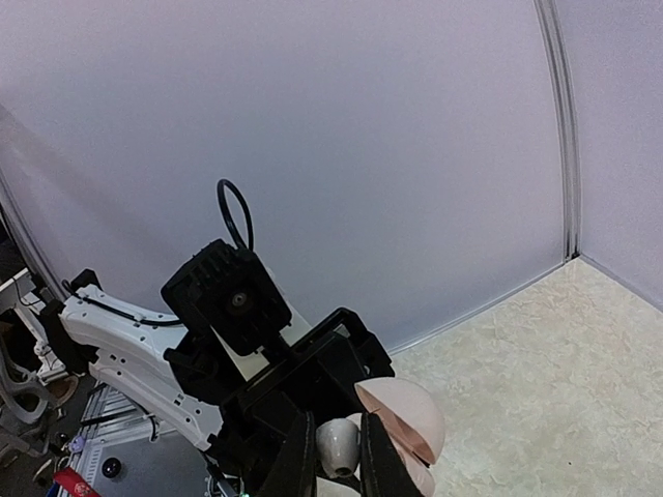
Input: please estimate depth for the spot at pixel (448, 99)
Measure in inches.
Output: 20.9
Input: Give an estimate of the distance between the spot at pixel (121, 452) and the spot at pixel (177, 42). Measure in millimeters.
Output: 795
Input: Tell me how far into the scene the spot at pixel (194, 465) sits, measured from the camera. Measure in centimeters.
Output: 52.9
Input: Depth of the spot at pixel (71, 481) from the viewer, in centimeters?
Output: 49.2
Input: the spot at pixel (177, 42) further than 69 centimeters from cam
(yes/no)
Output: no
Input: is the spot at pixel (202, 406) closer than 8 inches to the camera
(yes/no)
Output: no
